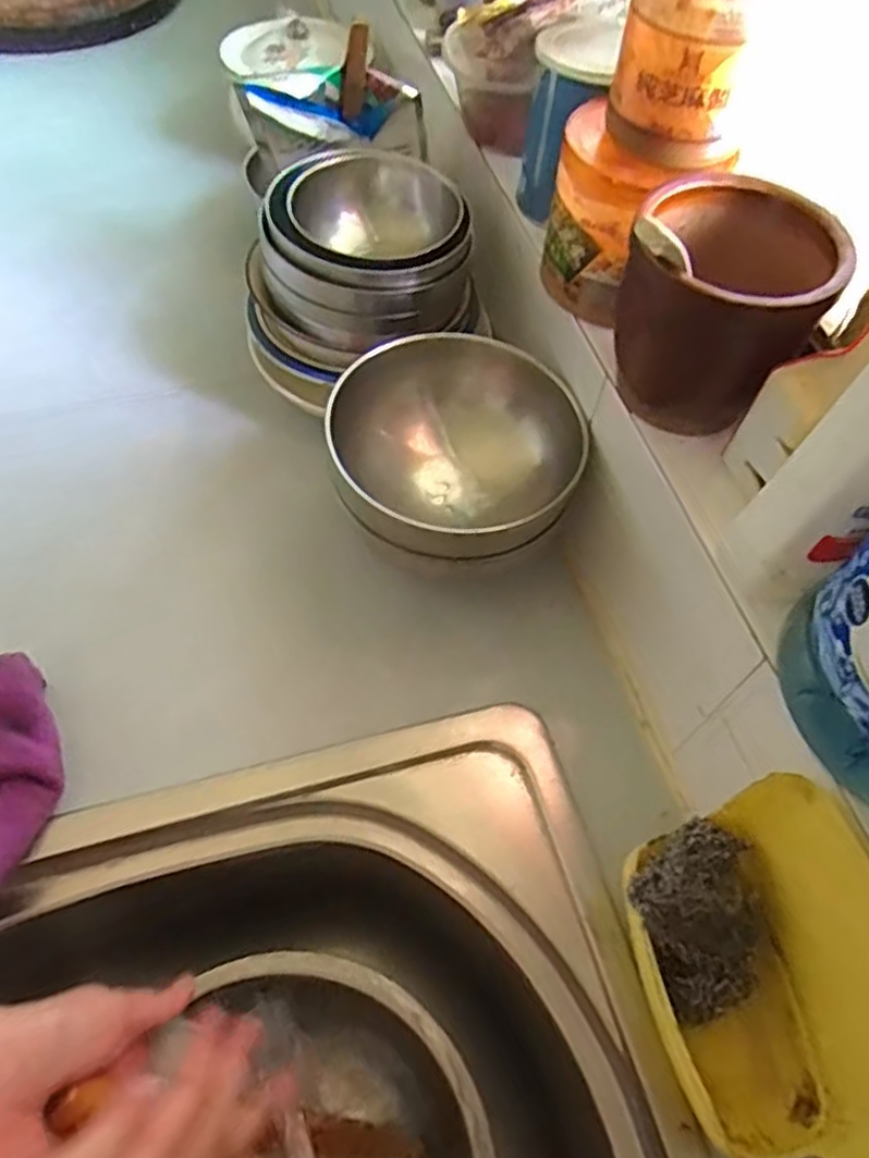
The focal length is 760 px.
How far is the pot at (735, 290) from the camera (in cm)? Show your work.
Edge pixels: (717, 173), (717, 434)
Physical size ~ 14.1 cm
Size in the image = 434 - 173 = 261 px
Depth = focal length * physical size / size in the image = 760 * 14.1 / 261 = 41.1 cm
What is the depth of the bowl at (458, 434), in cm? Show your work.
Edge pixels: (326, 447), (591, 447)
Physical size ~ 18.1 cm
Size in the image = 591 - 326 = 265 px
Depth = focal length * physical size / size in the image = 760 * 18.1 / 265 = 51.9 cm
